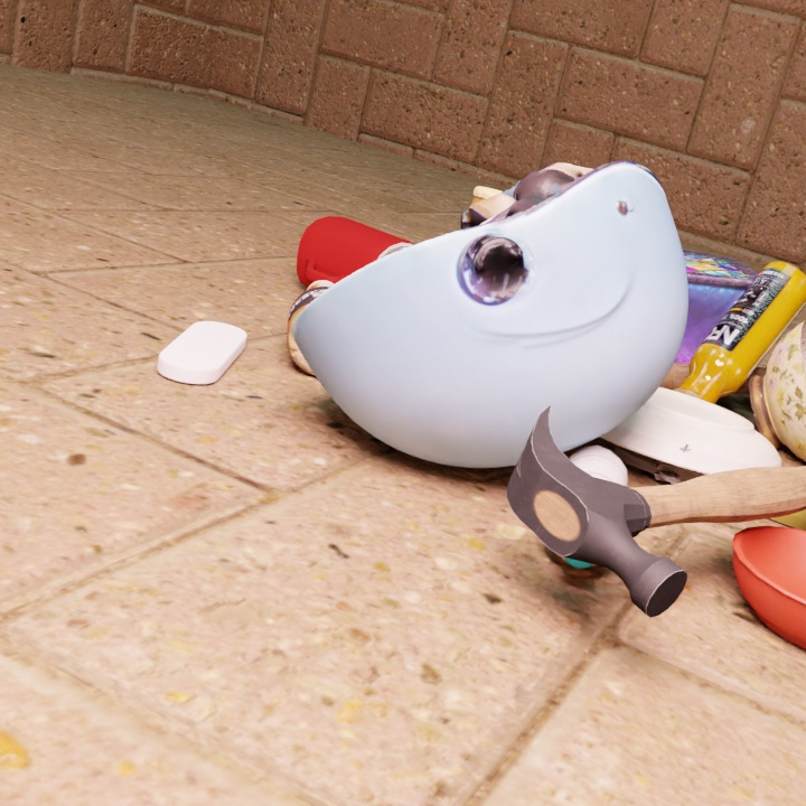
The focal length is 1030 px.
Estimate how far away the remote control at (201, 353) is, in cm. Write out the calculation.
Opposite edges: (158, 353), (241, 353)
True span across the line of sight ~ 6.2 cm
Span in pixels = 241 - 158 = 83 px
Distance = focal length * true span / span in pixels = 1030 * 6.2 / 83 = 76.9 cm
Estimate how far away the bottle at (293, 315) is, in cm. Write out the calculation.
Opposite edges: (319, 280), (300, 371)
True span across the line of sight ~ 7.9 cm
Span in pixels = sqrt((319 - 300)**2 + (371 - 280)**2) = 93 px
Distance = focal length * true span / span in pixels = 1030 * 7.9 / 93 = 87.5 cm
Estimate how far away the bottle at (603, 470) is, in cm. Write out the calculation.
Opposite edges: (596, 445), (589, 568)
True span across the line of sight ~ 7.5 cm
Span in pixels = sqrt((596 - 589)**2 + (568 - 445)**2) = 123 px
Distance = focal length * true span / span in pixels = 1030 * 7.5 / 123 = 62.8 cm
